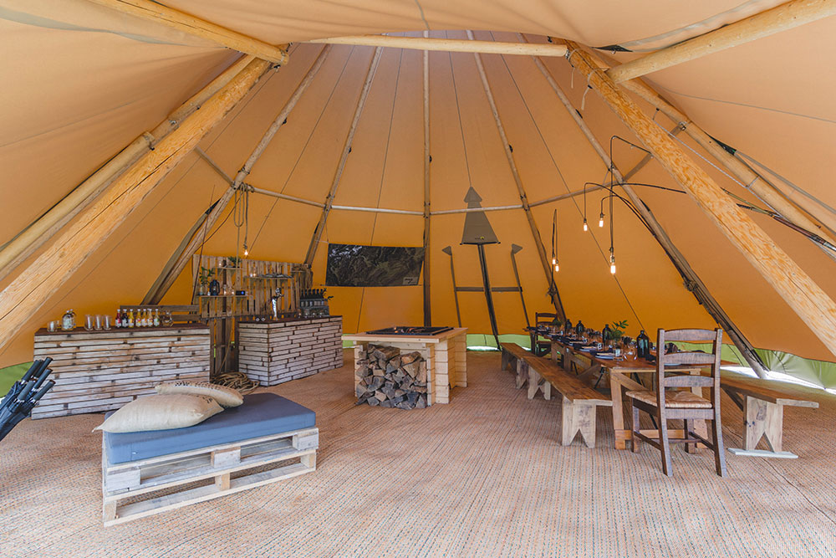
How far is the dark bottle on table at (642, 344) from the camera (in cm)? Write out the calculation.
Endpoints: (643, 330), (643, 358)
Actual size ≈ 28.0 cm
Size in pixels = 358 - 330 = 28 px
Focal length ≈ 420 px
Distance from the camera = focal length · actual size / size in pixels = 420 · 28.0 / 28 = 420.0 cm
